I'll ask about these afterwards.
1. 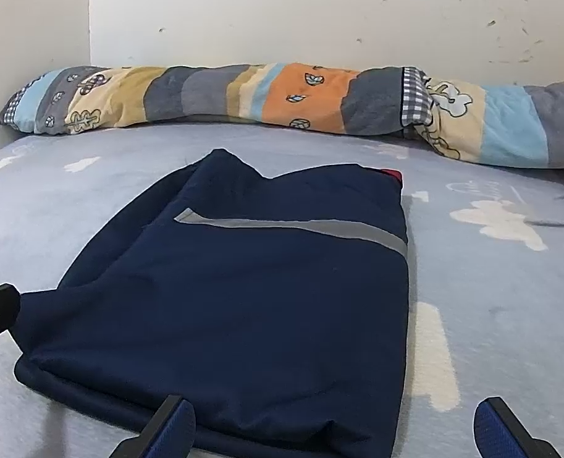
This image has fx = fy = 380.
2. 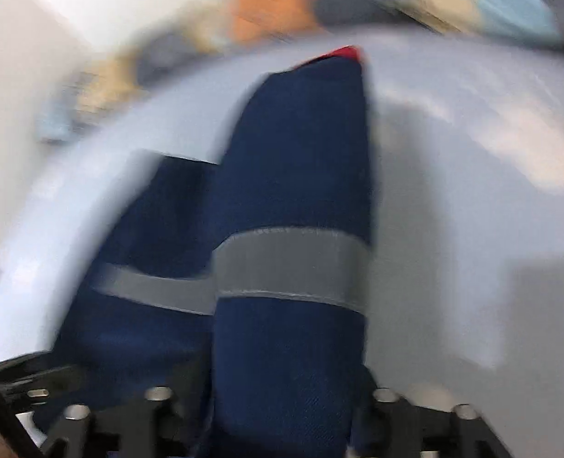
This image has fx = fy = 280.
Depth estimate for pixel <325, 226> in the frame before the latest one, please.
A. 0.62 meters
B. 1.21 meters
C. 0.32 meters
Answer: C
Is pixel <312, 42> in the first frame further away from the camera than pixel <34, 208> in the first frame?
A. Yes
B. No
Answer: A
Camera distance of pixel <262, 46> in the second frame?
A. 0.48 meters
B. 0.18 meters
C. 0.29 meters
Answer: A
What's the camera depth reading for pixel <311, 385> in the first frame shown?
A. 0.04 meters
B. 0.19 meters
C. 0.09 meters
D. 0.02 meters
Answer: B
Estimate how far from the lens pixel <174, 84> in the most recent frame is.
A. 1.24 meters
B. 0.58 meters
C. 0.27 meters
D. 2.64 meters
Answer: B
